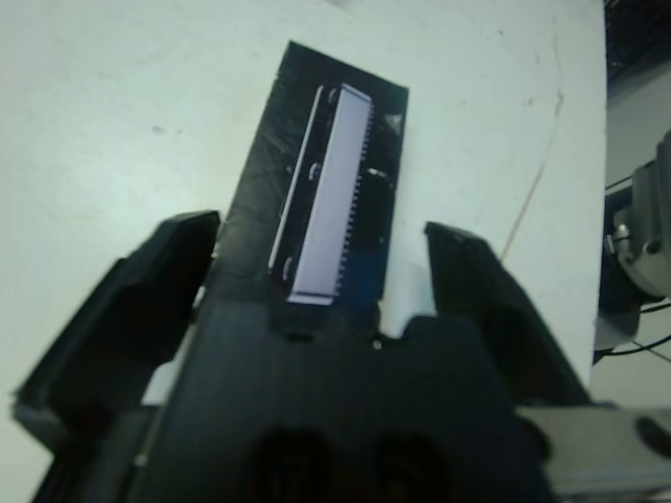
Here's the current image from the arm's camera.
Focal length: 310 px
Operator: If I'm looking through this camera, how far away is the spot at pixel <250, 109>? Answer in a sentence.
Robot: The photo places the spot at pixel <250, 109> at a depth of 15 centimeters.
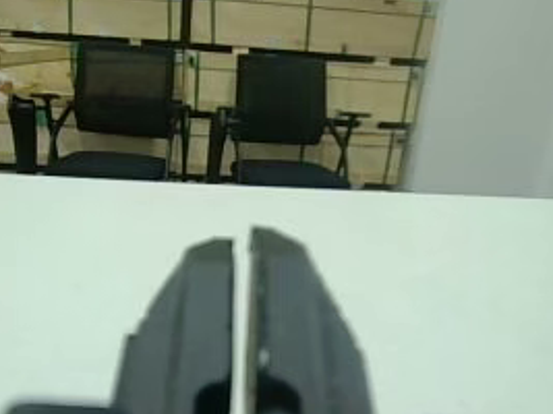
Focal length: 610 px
Operator: If I'm looking through this camera, how far away is the spot at pixel <404, 344>? Answer in a sentence.
Robot: The photo places the spot at pixel <404, 344> at a depth of 37 centimeters.
